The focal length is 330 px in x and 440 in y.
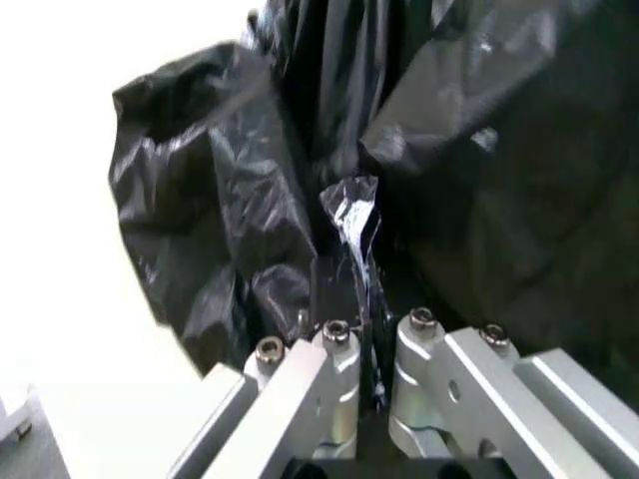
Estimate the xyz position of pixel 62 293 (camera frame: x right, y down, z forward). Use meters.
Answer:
(-0.302, 0.047, 0.381)

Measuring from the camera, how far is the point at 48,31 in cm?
27.6

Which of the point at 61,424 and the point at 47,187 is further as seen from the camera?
the point at 61,424

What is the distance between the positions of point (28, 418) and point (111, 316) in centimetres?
97.7

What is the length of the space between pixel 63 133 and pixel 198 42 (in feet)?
0.578

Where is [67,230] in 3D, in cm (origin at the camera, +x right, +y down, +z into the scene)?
(-26.7, -0.9, 34.4)

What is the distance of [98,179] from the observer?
0.306 meters

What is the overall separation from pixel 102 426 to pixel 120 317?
16.3 centimetres

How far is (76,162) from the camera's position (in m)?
0.310

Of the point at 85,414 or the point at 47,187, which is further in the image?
the point at 85,414

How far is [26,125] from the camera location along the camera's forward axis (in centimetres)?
32.0

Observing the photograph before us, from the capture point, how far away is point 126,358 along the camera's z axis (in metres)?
0.373

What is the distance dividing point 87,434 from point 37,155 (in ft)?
0.993

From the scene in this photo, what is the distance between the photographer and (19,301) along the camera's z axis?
0.421 meters

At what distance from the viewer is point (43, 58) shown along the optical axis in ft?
0.942

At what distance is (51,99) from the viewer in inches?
11.71

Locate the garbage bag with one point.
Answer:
[351,214]

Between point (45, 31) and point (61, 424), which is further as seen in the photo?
point (61, 424)
